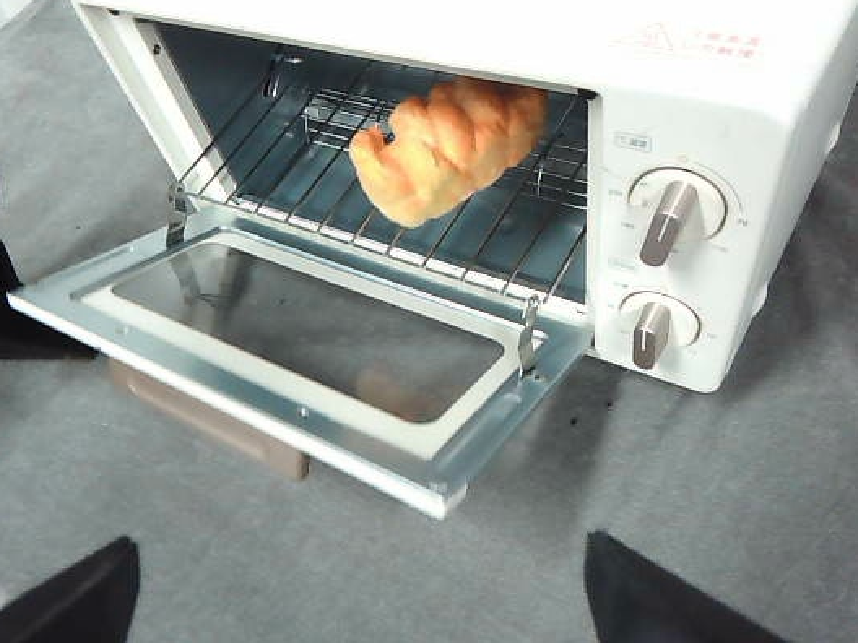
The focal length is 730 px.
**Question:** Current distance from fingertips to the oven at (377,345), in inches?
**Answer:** 14.1 in

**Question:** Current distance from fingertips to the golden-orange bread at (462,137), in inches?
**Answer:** 11.3 in

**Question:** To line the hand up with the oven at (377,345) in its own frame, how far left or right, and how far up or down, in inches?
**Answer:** 0.4 in to the right, 3.1 in down

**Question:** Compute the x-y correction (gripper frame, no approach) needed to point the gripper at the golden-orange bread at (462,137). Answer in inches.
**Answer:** 2.0 in to the right, 2.1 in up

